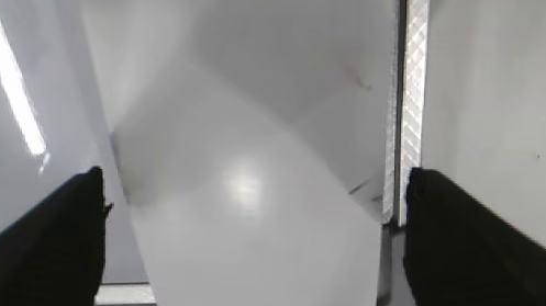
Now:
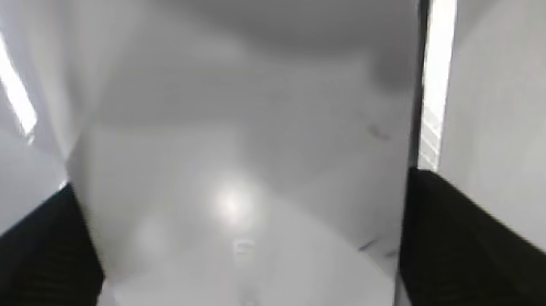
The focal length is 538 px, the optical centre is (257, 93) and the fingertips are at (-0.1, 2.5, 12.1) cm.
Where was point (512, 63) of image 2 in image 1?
[483, 44]
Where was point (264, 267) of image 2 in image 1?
[267, 207]
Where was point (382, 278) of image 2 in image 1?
[370, 220]
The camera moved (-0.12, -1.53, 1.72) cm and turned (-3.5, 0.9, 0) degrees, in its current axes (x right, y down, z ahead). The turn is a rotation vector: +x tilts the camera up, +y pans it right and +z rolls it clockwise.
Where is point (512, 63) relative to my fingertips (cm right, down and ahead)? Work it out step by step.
In image 1: (483, 44)
Lens distortion: small
Corrected for the turn = (483, 44) rotated by (3.5, -0.9, 0) degrees = (475, 11)
Parallax in y = 11 - 63 = -52 px
Pixels from centre = 11 - 93 = -82 px
Depth = (focal length × move down - pixels from centre × move ahead) / parallax = (538 × (-1.53) - (-82) × 1.72) / (-52) = (-823.14 - (-141.04)) / (-52) = -682.1 / (-52) = 13.1 cm
Right of the camera = (x - centre x) × depth / focal length = (512 - 257) × 13.1 / 538 = 6.2 cm
Down from the camera = (y - centre y) × depth / focal length = (63 - 93) × 13.1 / 538 = -0.7 cm
From the fingertips = (right, down, depth) - fingertips = (6.2, -0.7, 13.1) - (-0.1, 2.5, 12.1) = (6.3, -3.2, 1.0) cm
Between the fingers? no
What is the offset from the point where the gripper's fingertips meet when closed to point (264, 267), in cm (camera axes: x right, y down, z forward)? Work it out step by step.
In image 1: (267, 207)
Lens distortion: small
Corrected for the turn = (267, 207) rotated by (3.5, -0.9, 0) degrees = (258, 173)
Parallax in y = 173 - 267 = -94 px
Pixels from centre = 173 - 93 = 80 px
Depth = (focal length × move down - pixels from centre × move ahead) / parallax = (538 × (-1.53) - 80 × 1.72) / (-94) = (-823.14 - 137.6) / (-94) = -960.74 / (-94) = 10.2 cm
Right of the camera = (x - centre x) × depth / focal length = (264 - 257) × 10.2 / 538 = 0.1 cm
Down from the camera = (y - centre y) × depth / focal length = (267 - 93) × 10.2 / 538 = 3.3 cm
From the fingertips = (right, down, depth) - fingertips = (0.1, 3.3, 10.2) - (-0.1, 2.5, 12.1) = (0.2, 0.8, -1.9) cm
Between the fingers? yes
